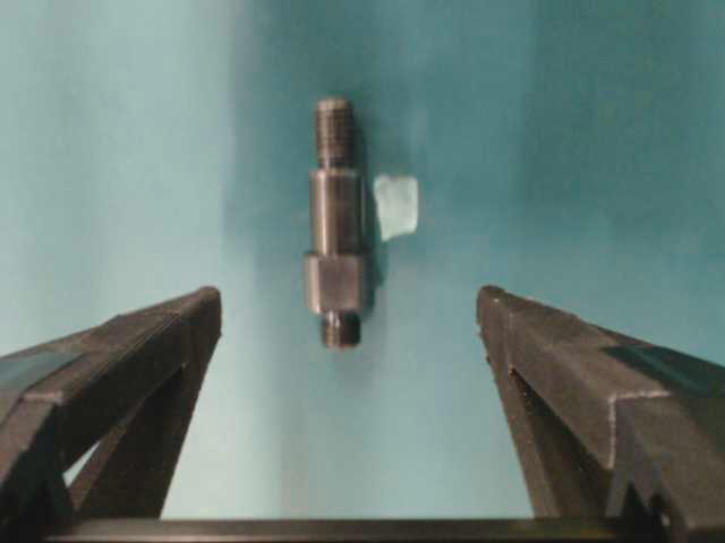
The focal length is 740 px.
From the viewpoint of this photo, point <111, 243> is 0.203 meters away.
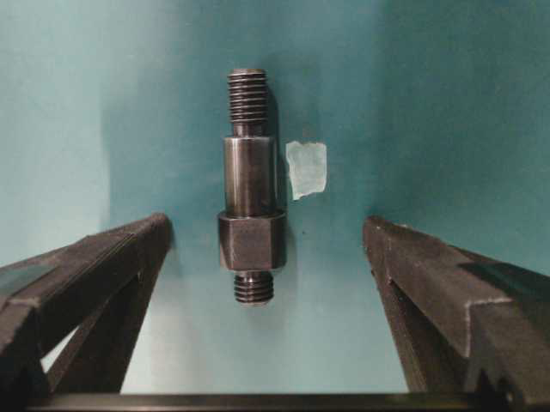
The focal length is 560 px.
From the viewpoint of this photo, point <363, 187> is 0.154 meters away.
